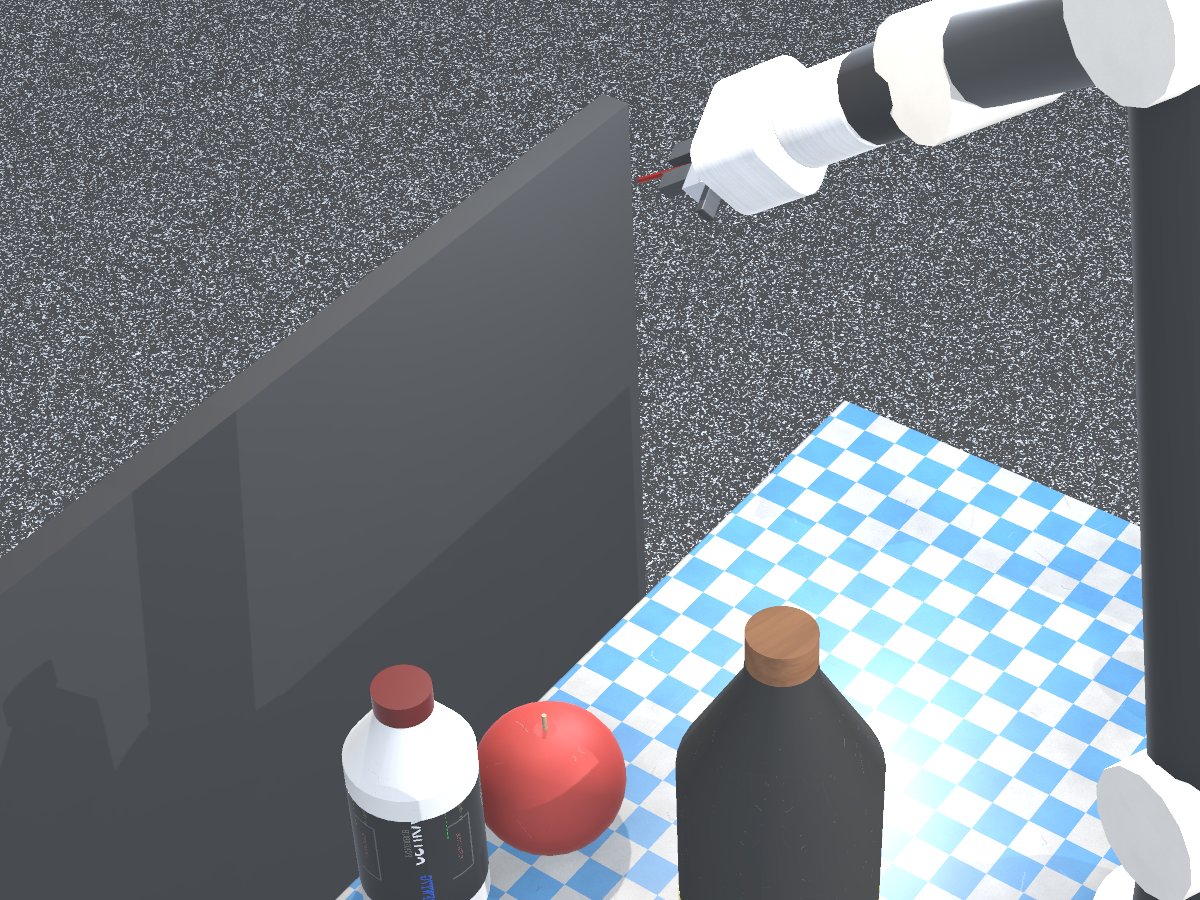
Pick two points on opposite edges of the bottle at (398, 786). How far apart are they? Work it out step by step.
Real size ≈ 6.5 cm
Edges: (347, 792), (479, 778)
Size in the image = sqrt((479 - 347)^2 + (792 - 778)^2) = 133 px
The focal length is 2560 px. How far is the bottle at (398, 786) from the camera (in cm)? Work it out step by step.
Depth = focal length * real size / size in the image = 2560 * 6.5 / 133 = 125.1 cm
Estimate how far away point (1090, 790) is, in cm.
136.1
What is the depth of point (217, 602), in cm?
144.1
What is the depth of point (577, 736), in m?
1.307
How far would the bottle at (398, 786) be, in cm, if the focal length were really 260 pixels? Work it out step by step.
Depth = focal length * real size / size in the image = 260 * 6.5 / 133 = 12.7 cm
